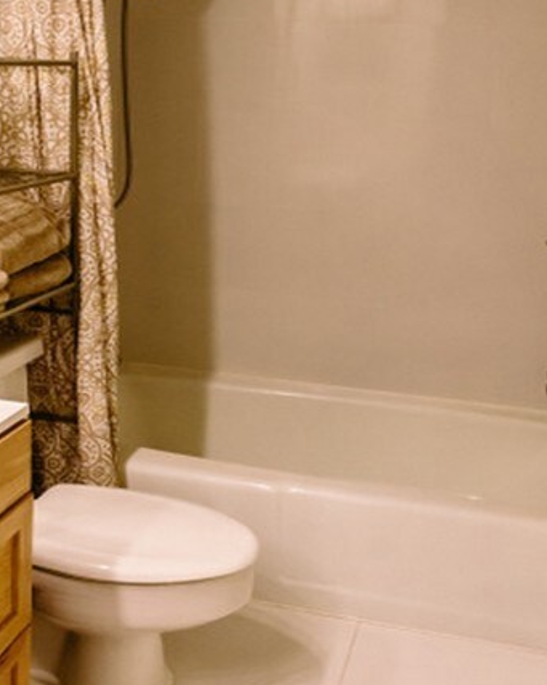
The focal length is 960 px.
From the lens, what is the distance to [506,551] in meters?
2.28

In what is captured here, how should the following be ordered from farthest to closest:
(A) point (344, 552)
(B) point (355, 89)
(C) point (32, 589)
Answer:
(B) point (355, 89), (A) point (344, 552), (C) point (32, 589)

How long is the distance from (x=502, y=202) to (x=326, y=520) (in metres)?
1.12

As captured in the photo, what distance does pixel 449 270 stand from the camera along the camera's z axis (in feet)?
9.63

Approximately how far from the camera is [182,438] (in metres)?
3.11

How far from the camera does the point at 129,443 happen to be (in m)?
3.01

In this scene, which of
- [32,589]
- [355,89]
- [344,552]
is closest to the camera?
[32,589]

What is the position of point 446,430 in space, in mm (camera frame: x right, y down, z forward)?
(528, 267, 2960)

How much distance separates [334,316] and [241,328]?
12.4 inches

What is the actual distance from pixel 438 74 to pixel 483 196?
1.26 feet

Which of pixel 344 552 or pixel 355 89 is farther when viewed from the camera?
pixel 355 89

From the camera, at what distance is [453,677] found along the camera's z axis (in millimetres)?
2227

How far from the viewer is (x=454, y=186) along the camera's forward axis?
2.87 m

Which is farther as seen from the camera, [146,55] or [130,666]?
[146,55]

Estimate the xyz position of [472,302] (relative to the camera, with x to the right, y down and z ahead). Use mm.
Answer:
(608, -124, 2948)

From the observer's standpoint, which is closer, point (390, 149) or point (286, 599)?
point (286, 599)

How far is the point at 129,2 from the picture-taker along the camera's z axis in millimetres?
2969

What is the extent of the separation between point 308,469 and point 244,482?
0.65m

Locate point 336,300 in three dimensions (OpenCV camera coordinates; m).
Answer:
(0.20, -0.13, 3.05)

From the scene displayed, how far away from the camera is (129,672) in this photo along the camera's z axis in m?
2.03

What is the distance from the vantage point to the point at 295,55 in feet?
9.51

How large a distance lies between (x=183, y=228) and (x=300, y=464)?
85 cm

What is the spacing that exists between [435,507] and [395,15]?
1440 mm
